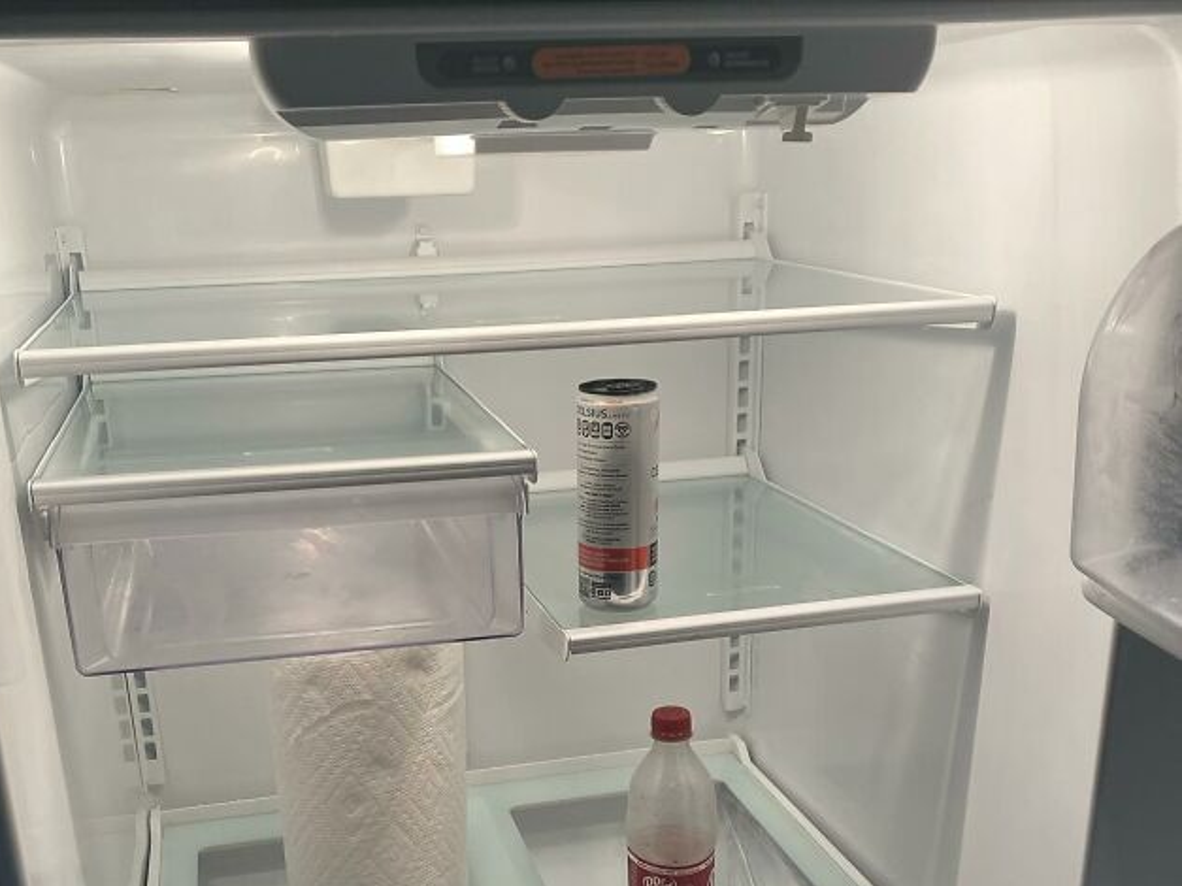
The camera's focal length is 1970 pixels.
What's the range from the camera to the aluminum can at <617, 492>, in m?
1.42 m
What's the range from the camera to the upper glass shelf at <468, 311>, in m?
1.52 m
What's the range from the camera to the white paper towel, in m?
1.50 m
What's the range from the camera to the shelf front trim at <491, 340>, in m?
1.30 m
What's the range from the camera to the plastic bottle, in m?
1.48 m
